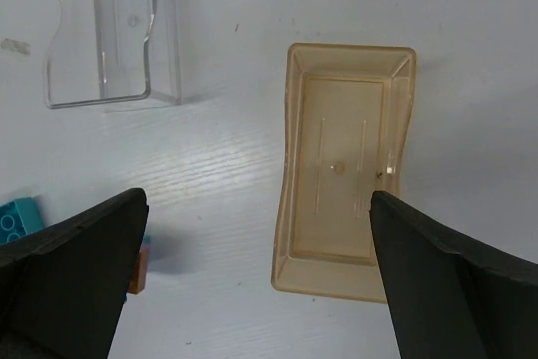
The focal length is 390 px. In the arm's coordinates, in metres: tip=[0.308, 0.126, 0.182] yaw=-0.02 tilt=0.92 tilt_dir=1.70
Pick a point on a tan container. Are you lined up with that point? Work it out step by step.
Tan container: pixel (335, 182)
Going straight down, the gripper lands at: (303, 180)
Error right in the image ≈ 0.025 m
Error up in the image ≈ -0.001 m
Image right, in the arm's axes = (cos(yaw), sin(yaw)) = (cos(-0.02), sin(-0.02)) = (1.000, -0.020)
Image up, in the arm's axes = (-sin(yaw), cos(yaw)) = (0.020, 1.000)
Move = error right × image right + error up × image up = 0.025 × (1.000, -0.020) + (-0.001) × (0.020, 1.000) = (0.025, -0.002) m
Target = tip + move = (0.308, 0.126) + (0.025, -0.002) = (0.333, 0.124) m
Distance to move = √(0.025² + (-0.002)²) = 0.025 m
Lined up (within 0.02 m)? 0.025 ≥ 0.02, so no
